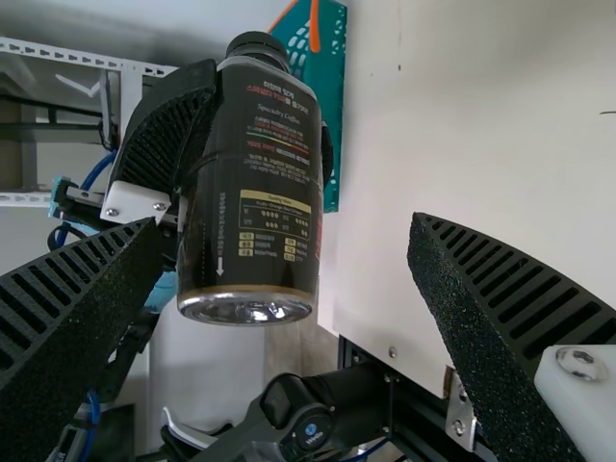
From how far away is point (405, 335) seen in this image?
46.5cm

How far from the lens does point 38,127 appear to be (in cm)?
129.5

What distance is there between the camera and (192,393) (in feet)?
9.213

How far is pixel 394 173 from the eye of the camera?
48.3 cm

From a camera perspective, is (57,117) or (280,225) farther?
(57,117)

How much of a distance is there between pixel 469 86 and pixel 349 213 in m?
0.252

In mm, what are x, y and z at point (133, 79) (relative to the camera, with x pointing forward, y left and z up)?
(1028, 482, 415)

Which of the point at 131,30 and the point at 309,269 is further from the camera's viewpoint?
the point at 131,30

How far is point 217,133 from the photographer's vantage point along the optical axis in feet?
0.552

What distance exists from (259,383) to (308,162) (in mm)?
3195

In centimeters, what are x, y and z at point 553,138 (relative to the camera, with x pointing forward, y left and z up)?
(30.4, -20.0, 7.5)

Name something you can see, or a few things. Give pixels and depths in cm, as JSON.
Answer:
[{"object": "bottle", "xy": [255, 192], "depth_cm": 15.7}]

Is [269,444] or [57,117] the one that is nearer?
[269,444]

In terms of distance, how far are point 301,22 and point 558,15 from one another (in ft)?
1.571

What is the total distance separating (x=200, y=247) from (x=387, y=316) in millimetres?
389

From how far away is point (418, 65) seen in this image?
0.440m

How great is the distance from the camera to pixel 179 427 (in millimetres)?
1676

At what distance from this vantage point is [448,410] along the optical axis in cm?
40.8
